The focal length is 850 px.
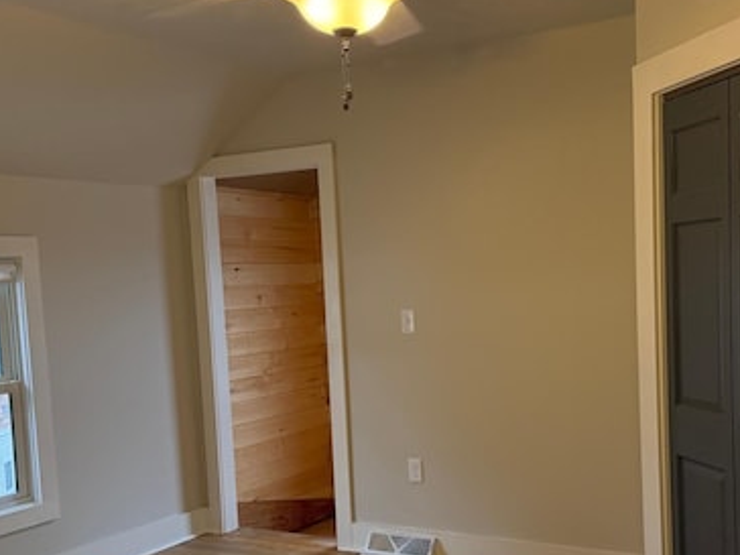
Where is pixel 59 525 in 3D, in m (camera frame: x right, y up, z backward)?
(-1.45, -1.17, -4.04)

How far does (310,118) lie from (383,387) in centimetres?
138

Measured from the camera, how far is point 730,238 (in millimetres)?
2444

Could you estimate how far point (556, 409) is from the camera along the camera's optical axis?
143 inches

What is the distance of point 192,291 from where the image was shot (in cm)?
478

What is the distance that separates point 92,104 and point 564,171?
2.03 meters

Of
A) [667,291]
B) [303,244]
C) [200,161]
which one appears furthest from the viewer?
[303,244]

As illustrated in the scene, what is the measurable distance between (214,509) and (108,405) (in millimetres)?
878

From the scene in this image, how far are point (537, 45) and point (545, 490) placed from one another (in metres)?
1.93

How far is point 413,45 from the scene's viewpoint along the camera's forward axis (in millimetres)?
3793

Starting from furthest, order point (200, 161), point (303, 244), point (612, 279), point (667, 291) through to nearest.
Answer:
point (303, 244), point (200, 161), point (612, 279), point (667, 291)

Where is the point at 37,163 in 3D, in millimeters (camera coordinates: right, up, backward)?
(-1463, 494, -3975)

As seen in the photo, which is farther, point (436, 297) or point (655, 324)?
point (436, 297)

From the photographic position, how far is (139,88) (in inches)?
152

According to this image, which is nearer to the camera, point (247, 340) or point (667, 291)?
point (667, 291)

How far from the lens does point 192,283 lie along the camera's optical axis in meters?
4.77

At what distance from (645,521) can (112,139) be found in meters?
2.88

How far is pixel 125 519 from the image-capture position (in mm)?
4353

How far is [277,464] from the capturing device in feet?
17.3

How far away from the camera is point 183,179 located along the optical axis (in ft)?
15.4

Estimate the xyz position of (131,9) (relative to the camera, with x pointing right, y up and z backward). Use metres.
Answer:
(-0.84, 0.94, -3.20)

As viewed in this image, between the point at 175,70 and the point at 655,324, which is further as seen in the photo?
the point at 175,70

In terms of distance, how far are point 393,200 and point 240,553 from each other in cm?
196
